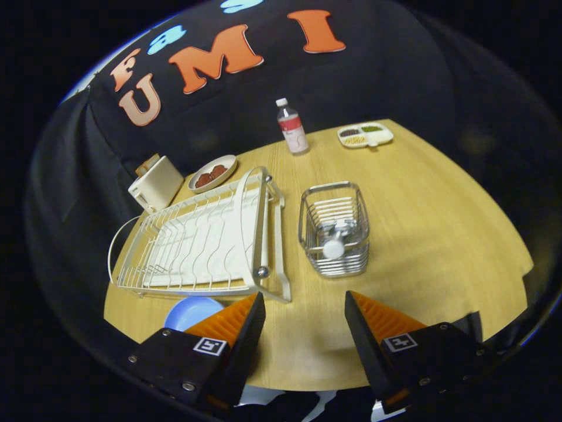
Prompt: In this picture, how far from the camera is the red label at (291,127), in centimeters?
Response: 45.3 cm

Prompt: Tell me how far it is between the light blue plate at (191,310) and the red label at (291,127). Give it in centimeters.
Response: 50.4 cm

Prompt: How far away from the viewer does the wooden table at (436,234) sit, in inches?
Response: 8.2 in

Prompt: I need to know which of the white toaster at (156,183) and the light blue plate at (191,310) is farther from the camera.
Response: The white toaster

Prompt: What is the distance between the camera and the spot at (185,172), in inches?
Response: 34.2 in

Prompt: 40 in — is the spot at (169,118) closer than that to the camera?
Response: Yes

